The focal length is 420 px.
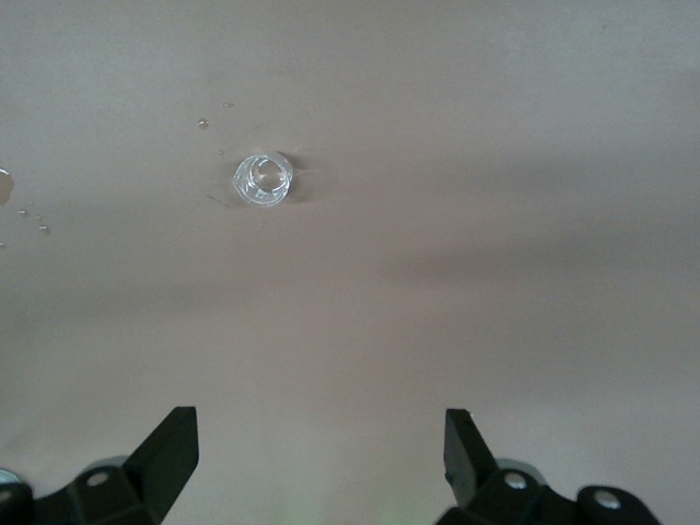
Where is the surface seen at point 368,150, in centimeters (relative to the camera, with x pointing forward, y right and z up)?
(43.9, 1.6, 11.8)

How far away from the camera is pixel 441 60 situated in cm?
41.1

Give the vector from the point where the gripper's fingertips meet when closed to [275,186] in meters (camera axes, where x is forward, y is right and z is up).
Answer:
(0.284, -0.071, 0.142)

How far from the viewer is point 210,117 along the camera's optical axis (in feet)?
1.387

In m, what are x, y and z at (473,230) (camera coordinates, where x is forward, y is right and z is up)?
(0.473, 0.134, 0.038)

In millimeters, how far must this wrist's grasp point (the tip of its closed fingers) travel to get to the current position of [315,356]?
366

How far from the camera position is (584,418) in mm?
571

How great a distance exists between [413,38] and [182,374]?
1.524 ft

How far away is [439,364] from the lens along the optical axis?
0.534 metres

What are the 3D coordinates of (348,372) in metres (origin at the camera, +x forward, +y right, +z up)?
(0.533, -0.005, -0.136)

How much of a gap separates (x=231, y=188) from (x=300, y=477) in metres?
0.411

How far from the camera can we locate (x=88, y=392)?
53.4cm

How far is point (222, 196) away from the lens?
0.451 meters

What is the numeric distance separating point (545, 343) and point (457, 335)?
0.113 m

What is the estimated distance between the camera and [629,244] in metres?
0.483

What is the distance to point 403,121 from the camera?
1.410 feet

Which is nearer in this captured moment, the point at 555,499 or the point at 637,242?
the point at 555,499

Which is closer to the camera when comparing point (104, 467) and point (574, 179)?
point (104, 467)

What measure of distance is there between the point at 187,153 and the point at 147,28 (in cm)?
11.7

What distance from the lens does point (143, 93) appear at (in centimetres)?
41.3

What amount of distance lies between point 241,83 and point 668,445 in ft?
2.384

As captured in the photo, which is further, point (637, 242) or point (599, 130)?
point (637, 242)

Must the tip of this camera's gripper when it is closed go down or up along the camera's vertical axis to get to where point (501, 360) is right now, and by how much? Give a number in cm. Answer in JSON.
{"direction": "down", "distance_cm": 6.2}

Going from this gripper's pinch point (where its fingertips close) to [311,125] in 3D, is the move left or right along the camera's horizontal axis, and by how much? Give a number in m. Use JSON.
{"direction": "left", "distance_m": 0.031}

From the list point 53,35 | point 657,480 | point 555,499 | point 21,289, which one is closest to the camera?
point 555,499

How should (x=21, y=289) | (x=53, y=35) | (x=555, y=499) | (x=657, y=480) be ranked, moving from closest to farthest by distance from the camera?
(x=555, y=499) < (x=53, y=35) < (x=21, y=289) < (x=657, y=480)

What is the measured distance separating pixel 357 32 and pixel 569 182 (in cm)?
27.1
